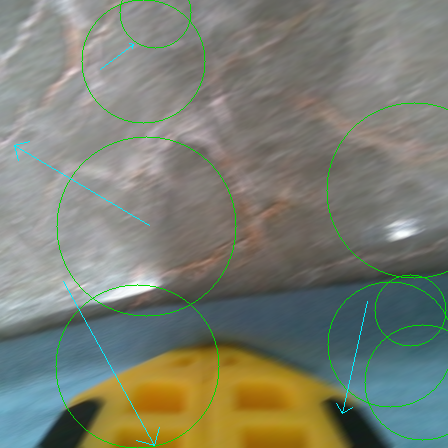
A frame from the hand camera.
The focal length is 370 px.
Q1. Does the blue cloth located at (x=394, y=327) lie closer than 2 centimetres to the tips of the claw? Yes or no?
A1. No.

